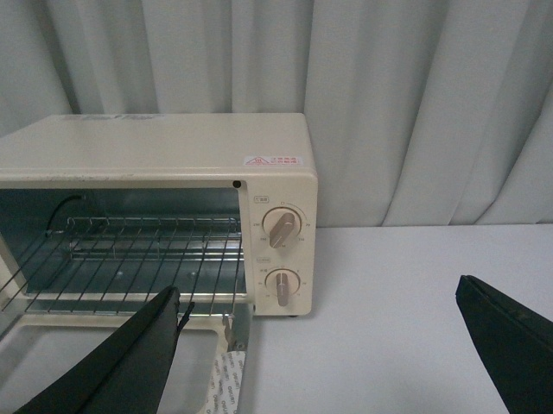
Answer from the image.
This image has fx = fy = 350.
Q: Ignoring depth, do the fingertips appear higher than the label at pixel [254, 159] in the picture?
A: no
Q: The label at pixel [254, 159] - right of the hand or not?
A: no
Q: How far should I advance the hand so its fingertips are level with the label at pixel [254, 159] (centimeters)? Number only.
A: 22.9
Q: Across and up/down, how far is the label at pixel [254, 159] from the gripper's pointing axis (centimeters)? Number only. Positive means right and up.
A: -3.0, -5.1
